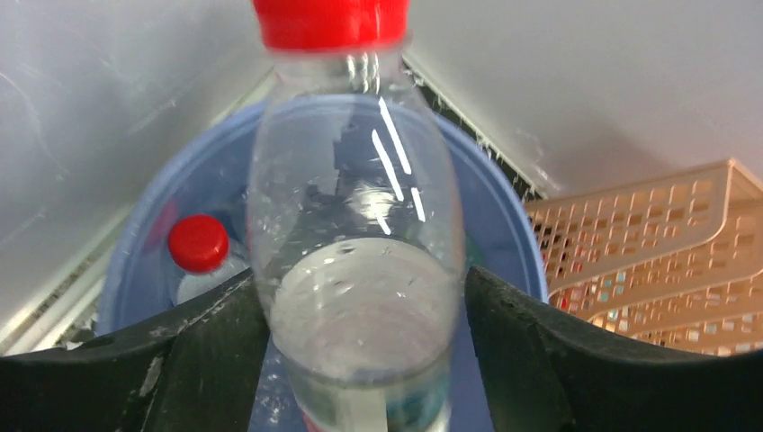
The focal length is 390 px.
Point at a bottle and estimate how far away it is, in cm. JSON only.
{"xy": [332, 292], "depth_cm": 11.4}
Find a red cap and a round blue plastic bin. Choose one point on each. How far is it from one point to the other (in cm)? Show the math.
Red cap: at (197, 242), depth ≈ 22.0 cm
Round blue plastic bin: at (200, 184), depth ≈ 20.4 cm
Offset in the image plane ≈ 3.3 cm
Depth offset = 22.0 - 20.4 = 1.6 cm
Straight-line distance = sqrt(offset in the image plane^2 + depth offset^2) = sqrt(3.3^2 + 1.6^2) = 3.7 cm
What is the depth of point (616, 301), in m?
0.483
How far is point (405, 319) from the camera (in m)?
0.115
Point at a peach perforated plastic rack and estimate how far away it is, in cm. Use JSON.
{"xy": [652, 242], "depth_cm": 39.5}
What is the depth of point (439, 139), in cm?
23.3
